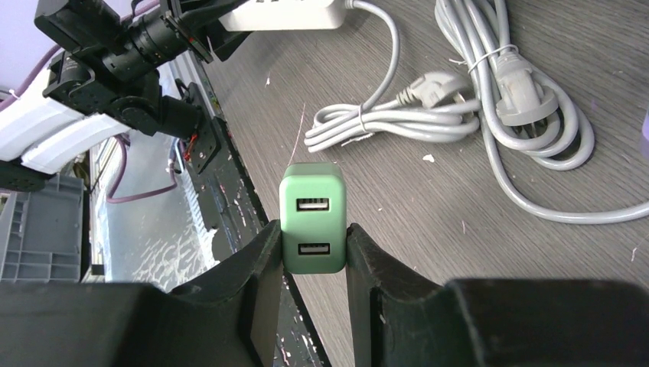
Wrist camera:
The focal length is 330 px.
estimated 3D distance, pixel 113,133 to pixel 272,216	298 mm.
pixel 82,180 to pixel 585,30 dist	1377 mm.
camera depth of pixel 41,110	439 mm.
